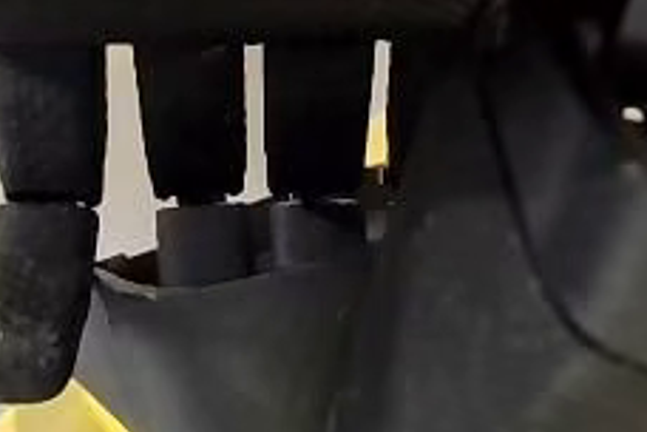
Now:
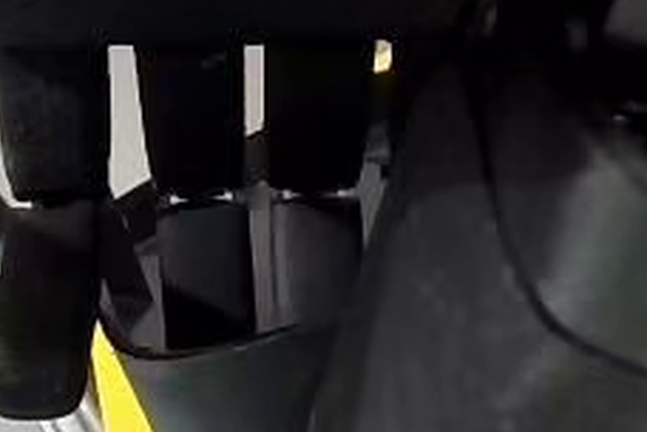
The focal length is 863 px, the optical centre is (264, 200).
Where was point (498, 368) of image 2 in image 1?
on the gripper
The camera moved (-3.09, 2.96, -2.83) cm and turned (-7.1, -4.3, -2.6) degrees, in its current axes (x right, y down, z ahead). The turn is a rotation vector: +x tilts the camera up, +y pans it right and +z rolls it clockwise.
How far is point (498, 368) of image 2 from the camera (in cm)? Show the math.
Match in image 1: it moves with the camera, so can't triangulate
Depth ≈ 6.8 cm
